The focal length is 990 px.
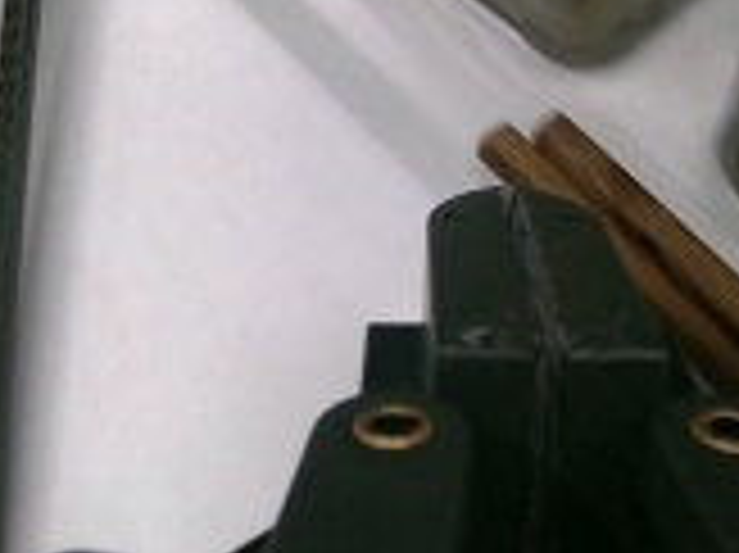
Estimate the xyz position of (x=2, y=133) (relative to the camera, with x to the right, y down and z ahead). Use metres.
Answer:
(-0.056, -0.022, 0.151)

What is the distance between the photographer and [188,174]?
0.15 meters

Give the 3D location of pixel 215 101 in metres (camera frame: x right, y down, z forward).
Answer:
(-0.024, -0.028, 0.157)

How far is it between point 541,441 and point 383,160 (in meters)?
0.08

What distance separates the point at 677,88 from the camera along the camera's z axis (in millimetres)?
149

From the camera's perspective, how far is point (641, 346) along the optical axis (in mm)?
74

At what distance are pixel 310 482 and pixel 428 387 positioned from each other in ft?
0.05

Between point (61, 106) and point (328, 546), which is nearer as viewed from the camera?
point (328, 546)

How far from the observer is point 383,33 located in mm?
160

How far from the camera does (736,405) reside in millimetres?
71

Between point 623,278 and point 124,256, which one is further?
point 124,256

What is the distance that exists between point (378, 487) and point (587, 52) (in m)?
0.10

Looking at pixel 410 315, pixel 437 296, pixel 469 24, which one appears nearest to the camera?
pixel 437 296

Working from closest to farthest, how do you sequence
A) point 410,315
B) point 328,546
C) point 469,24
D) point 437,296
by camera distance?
point 328,546 → point 437,296 → point 410,315 → point 469,24

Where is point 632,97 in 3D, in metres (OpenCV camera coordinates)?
(0.041, -0.028, 0.149)

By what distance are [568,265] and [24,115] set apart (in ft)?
0.34

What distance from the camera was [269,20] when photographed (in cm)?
16.3

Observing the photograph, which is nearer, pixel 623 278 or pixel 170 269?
pixel 623 278

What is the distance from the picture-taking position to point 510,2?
15.1 cm

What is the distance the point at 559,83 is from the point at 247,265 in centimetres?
5.6

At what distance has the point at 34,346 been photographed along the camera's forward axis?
0.466 ft

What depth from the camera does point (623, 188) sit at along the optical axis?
5.56 inches
